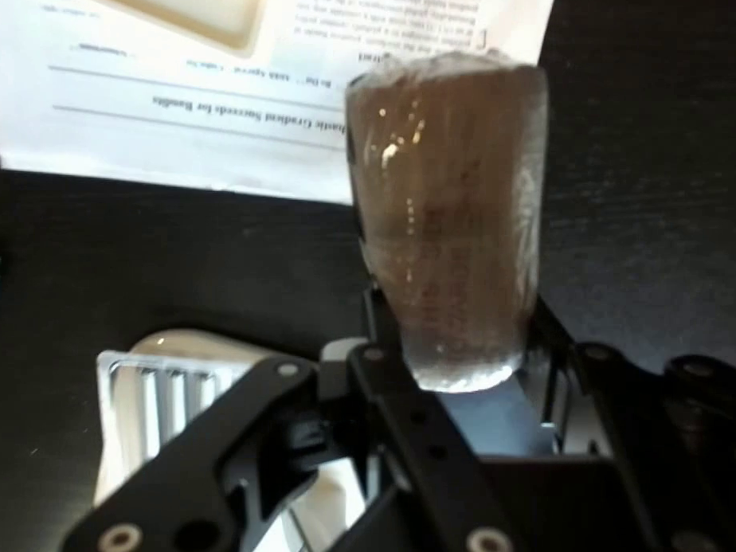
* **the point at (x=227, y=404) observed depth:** 109 millimeters.
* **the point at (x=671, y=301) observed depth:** 288 millimeters.
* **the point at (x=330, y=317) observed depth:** 288 millimeters.
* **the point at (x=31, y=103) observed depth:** 236 millimeters.
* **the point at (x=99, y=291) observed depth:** 281 millimeters.
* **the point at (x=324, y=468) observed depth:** 318 millimeters.
